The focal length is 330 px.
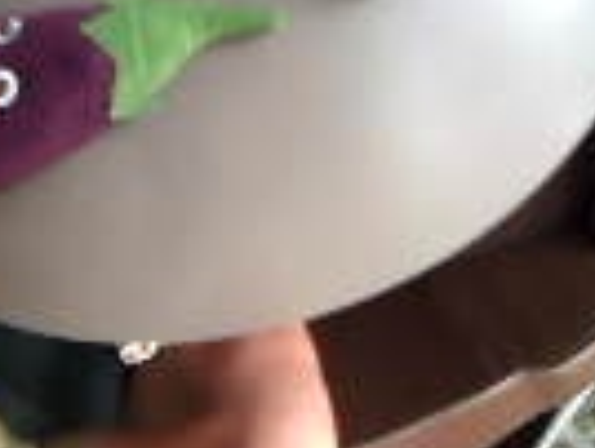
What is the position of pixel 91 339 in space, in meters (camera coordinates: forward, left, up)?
(0.240, 0.165, -0.089)

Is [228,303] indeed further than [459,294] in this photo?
No

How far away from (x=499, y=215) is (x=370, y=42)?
20.0 cm

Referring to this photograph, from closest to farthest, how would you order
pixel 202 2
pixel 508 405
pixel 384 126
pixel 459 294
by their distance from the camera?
pixel 202 2
pixel 384 126
pixel 508 405
pixel 459 294

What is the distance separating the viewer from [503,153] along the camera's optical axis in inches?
9.53

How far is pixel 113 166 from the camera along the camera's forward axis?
19.1 cm

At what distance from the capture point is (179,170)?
0.201 m

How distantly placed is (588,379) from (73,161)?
3.777 ft

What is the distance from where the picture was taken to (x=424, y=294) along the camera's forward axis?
0.883 m

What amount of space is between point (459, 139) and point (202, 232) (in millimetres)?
197

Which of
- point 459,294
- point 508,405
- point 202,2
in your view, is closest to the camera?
point 202,2

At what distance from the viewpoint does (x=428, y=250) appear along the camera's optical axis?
27.3cm

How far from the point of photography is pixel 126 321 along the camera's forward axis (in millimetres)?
240

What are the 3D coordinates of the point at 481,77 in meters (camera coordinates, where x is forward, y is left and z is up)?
(0.207, -0.131, 0.110)

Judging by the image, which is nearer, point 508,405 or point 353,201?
point 353,201

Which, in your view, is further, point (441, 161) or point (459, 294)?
point (459, 294)

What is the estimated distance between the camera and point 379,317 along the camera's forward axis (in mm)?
848

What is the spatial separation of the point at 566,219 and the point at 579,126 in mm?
1072

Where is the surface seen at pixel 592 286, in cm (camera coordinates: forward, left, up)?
(72.1, -84.2, -19.3)

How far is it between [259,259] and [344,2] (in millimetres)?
177

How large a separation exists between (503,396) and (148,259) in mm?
731

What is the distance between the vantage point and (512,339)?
2.161ft

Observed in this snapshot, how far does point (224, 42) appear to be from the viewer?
173mm
